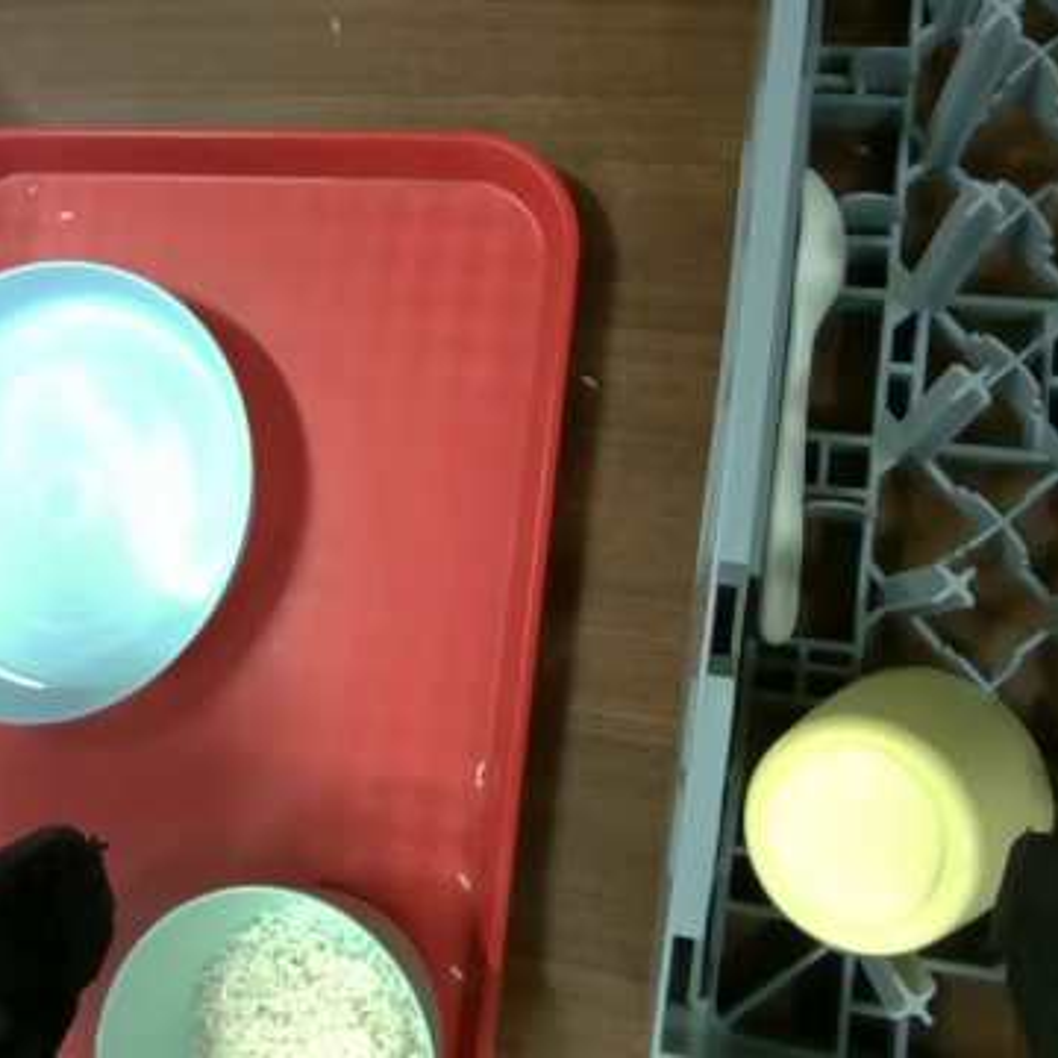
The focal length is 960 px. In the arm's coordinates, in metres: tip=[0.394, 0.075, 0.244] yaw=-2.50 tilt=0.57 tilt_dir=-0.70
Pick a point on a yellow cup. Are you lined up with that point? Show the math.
Yellow cup: at (897, 792)
Going straight down, the gripper lands at: (650, 715)
Gap right in the image ≈ 0.064 m
Gap up in the image ≈ -0.010 m
Image right, in the arm's axes = (cos(yaw), sin(yaw)) = (cos(-2.50), sin(-2.50)) = (-0.801, -0.598)
Image up, in the arm's axes = (-sin(yaw), cos(yaw)) = (0.598, -0.801)
Move = gap right × image right + gap up × image up = 0.064 × (-0.801, -0.598) + (-0.010) × (0.598, -0.801) = (-0.057, -0.030) m
Goal = tip + move = (0.394, 0.075) + (-0.057, -0.030) = (0.337, 0.045) m
Length of the move = √((-0.057)² + (-0.030)²) = 0.064 m
Lined up (within 0.02 m)? 0.064 ≥ 0.02, so no
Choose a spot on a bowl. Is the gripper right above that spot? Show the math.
Bowl: at (166, 941)
Going straight down, the gripper lands at: (650, 715)
Gap right in the image ≈ -0.160 m
Gap up in the image ≈ -0.075 m
Image right, in the arm's axes = (cos(yaw), sin(yaw)) = (cos(-2.50), sin(-2.50)) = (-0.801, -0.598)
Image up, in the arm's axes = (-sin(yaw), cos(yaw)) = (0.598, -0.801)
Move = gap right × image right + gap up × image up = -0.160 × (-0.801, -0.598) + (-0.075) × (0.598, -0.801) = (0.083, 0.156) m
Goal = tip + move = (0.394, 0.075) + (0.083, 0.156) = (0.477, 0.231) m
Length of the move = √(0.083² + 0.156²) = 0.177 m
Lined up (within 0.02 m)? 0.177 ≥ 0.02, so no
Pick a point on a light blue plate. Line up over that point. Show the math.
Light blue plate: at (48, 474)
Going straight down, the gripper lands at: (650, 715)
Gap right in the image ≈ -0.246 m
Gap up in the image ≈ 0.093 m
Image right, in the arm's axes = (cos(yaw), sin(yaw)) = (cos(-2.50), sin(-2.50)) = (-0.801, -0.598)
Image up, in the arm's axes = (-sin(yaw), cos(yaw)) = (0.598, -0.801)
Move = gap right × image right + gap up × image up = -0.246 × (-0.801, -0.598) + 0.093 × (0.598, -0.801) = (0.253, 0.073) m
Goal = tip + move = (0.394, 0.075) + (0.253, 0.073) = (0.647, 0.148) m
Length of the move = √(0.253² + 0.073²) = 0.263 m
Lined up before moving (within 0.02 m)? 0.263 ≥ 0.02, so no
